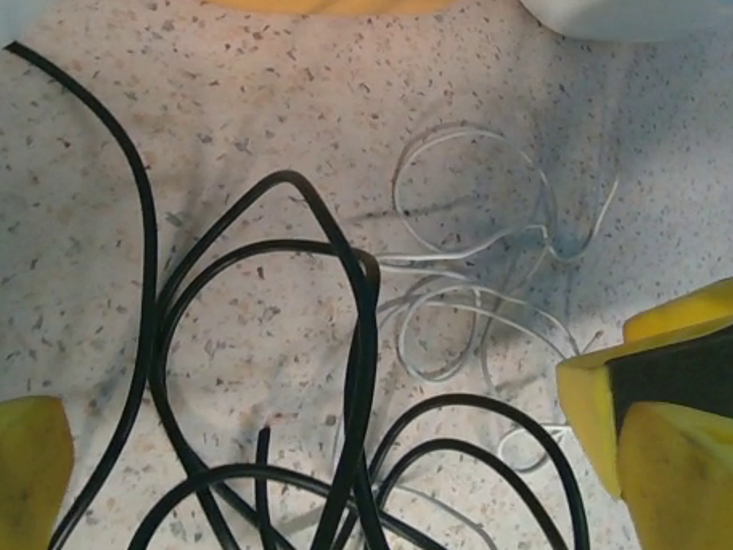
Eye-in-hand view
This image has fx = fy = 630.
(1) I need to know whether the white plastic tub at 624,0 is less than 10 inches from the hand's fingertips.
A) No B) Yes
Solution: B
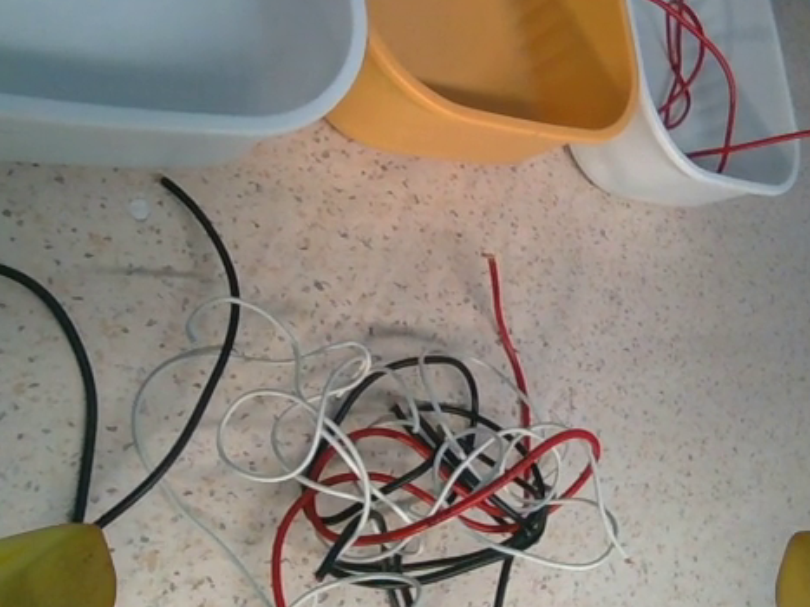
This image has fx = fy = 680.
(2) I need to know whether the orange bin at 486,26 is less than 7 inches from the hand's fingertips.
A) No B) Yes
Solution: A
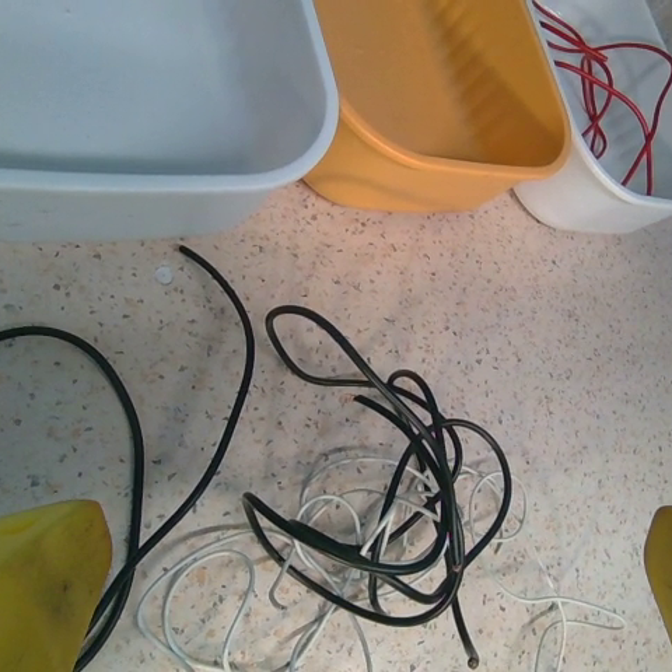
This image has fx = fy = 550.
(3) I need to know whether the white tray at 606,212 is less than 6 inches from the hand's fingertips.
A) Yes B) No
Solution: B
